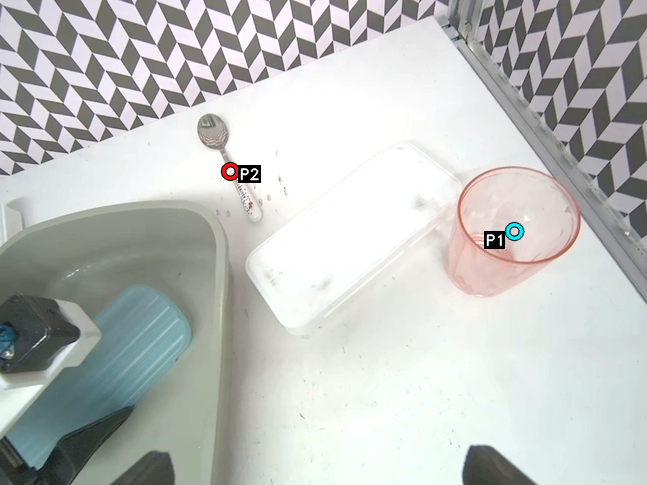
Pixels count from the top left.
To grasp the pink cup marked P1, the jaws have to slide right.
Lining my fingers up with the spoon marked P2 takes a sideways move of 8 cm left.
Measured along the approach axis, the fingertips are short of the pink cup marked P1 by 19 cm.
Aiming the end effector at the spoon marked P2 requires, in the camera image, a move up.
